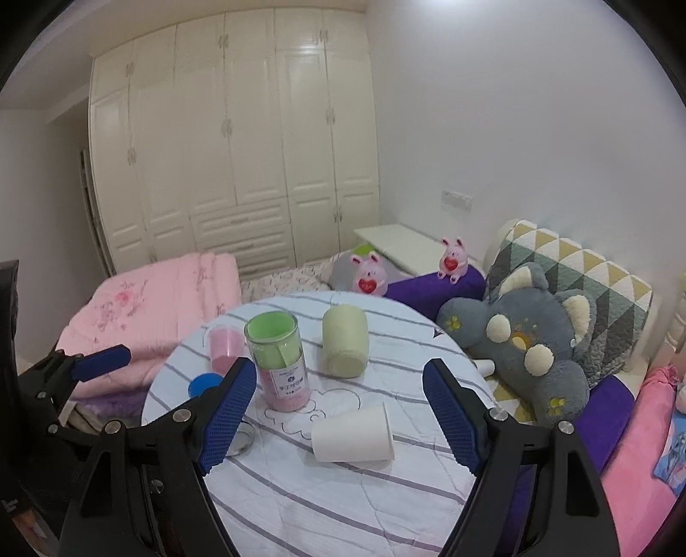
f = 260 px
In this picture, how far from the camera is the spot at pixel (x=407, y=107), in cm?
around 142.8 cm
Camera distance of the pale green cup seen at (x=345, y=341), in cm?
around 38.2 cm
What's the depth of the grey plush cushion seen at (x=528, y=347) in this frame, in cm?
around 62.0 cm
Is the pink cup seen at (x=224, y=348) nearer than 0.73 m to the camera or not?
yes
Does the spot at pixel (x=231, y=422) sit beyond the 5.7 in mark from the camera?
no
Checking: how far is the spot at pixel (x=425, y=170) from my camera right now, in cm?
around 150.0 cm
